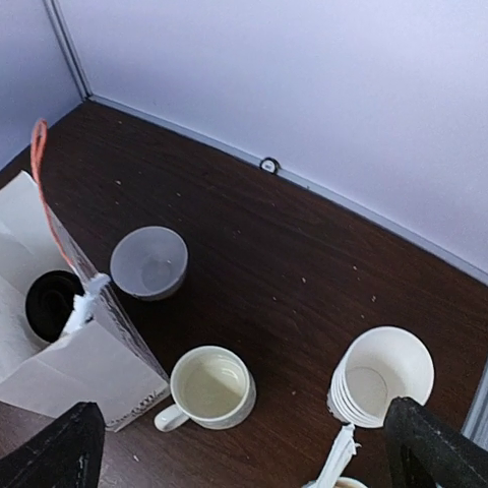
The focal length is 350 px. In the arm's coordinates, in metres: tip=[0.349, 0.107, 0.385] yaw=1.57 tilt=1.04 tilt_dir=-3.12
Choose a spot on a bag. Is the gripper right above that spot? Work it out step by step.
Bag: at (6, 241)
Spot straight below the gripper: (256, 452)
Gap right in the image ≈ -0.276 m
Gap up in the image ≈ 0.192 m
Image right, in the arm's axes = (cos(yaw), sin(yaw)) = (cos(1.57), sin(1.57)) = (0.001, 1.000)
Image up, in the arm's axes = (-sin(yaw), cos(yaw)) = (-1.000, 0.001)
Move = gap right · image right + gap up · image up = -0.276 · (0.001, 1.000) + 0.192 · (-1.000, 0.001) = (-0.192, -0.276) m
Goal = tip + move = (0.349, 0.107) + (-0.192, -0.276) = (0.157, -0.169) m
Length of the move = √((-0.192)² + (-0.276)²) = 0.336 m
Lined up (within 0.02 m)? 0.336 ≥ 0.02, so no
